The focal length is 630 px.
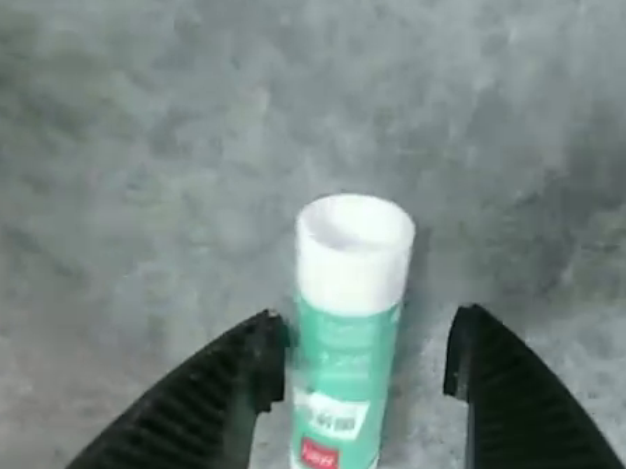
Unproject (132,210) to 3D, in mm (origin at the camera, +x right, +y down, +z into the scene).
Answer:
(-33, -4, 119)

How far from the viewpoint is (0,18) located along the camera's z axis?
0.338 ft

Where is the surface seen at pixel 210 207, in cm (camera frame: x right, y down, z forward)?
(-1.9, -0.5, 11.7)

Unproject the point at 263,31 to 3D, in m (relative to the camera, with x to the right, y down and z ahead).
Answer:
(-0.007, -0.031, 0.099)

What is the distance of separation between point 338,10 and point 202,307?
65 mm

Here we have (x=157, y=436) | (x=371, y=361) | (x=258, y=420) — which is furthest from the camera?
(x=258, y=420)

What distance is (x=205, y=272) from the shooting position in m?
0.13

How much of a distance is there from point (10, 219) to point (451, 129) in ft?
0.27

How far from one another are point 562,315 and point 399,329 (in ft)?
0.10

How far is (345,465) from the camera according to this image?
5.23 inches

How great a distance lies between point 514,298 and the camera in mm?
122

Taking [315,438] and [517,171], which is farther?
[315,438]

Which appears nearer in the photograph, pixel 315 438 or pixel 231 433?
pixel 231 433

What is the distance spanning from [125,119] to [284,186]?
0.095 ft

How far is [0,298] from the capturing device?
0.13 meters

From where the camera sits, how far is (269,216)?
0.12 meters

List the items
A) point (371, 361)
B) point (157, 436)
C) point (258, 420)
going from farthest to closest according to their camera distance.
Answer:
1. point (258, 420)
2. point (371, 361)
3. point (157, 436)

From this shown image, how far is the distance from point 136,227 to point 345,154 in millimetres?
42

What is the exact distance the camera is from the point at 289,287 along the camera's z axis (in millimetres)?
126

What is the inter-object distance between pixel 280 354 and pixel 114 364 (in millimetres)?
39

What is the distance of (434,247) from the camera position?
11.7 cm

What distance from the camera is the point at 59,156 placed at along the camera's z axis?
11.5cm
